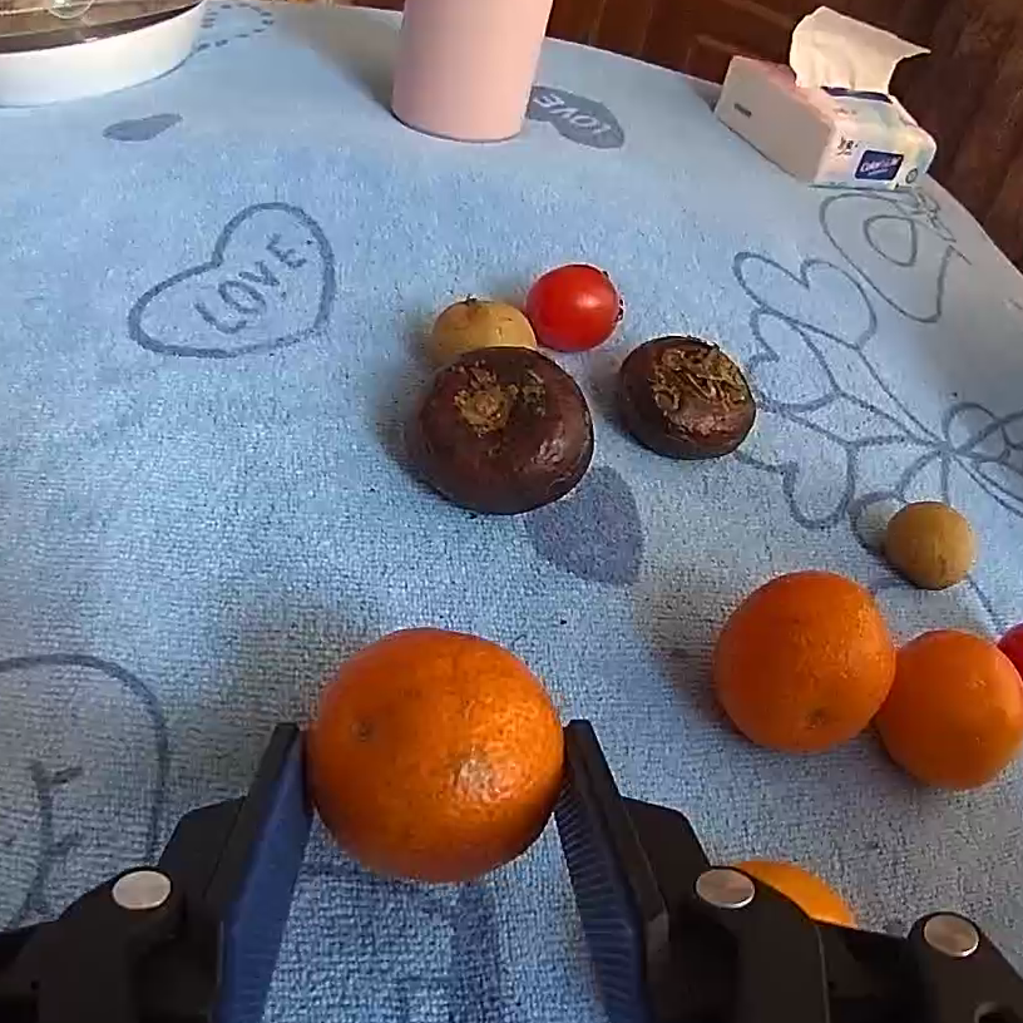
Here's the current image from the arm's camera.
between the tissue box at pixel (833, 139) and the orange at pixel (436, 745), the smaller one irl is the orange.
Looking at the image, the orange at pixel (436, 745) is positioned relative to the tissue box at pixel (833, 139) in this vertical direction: down.
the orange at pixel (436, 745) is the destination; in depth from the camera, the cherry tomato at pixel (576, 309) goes closer
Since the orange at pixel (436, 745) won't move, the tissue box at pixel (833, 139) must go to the left in the image to meet it.
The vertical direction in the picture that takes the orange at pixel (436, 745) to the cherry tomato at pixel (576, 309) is up.
